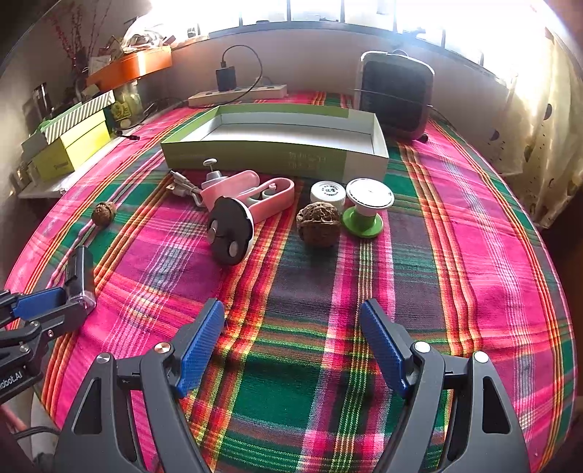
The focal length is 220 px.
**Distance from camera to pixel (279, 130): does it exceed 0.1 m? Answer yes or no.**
Yes

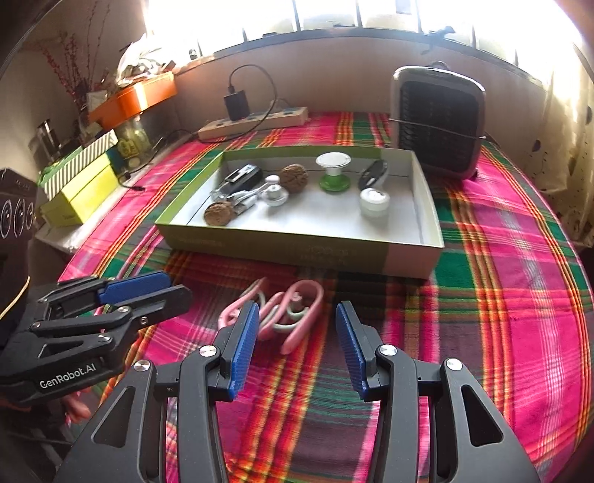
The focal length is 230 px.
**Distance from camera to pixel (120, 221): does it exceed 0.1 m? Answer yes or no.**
Yes

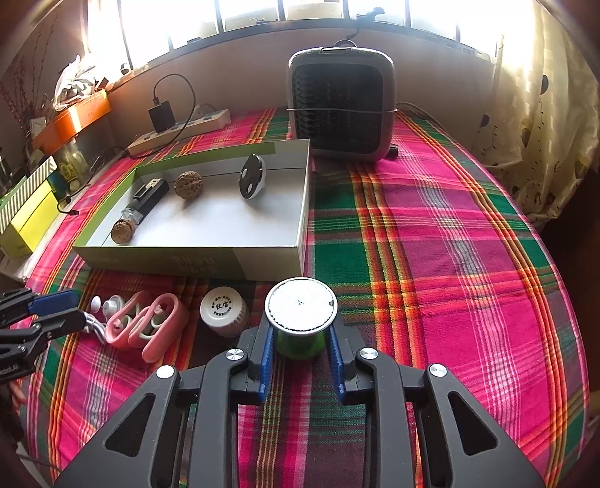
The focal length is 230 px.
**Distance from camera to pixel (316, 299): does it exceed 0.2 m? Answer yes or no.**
No

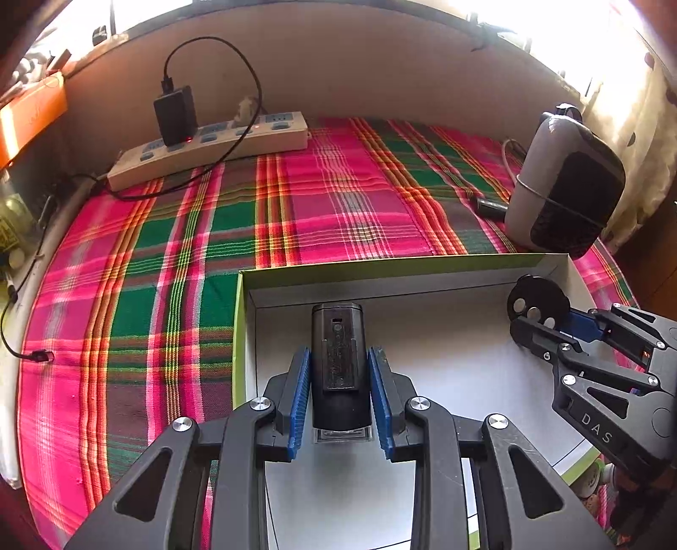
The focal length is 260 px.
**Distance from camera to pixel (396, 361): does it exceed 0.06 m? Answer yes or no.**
Yes

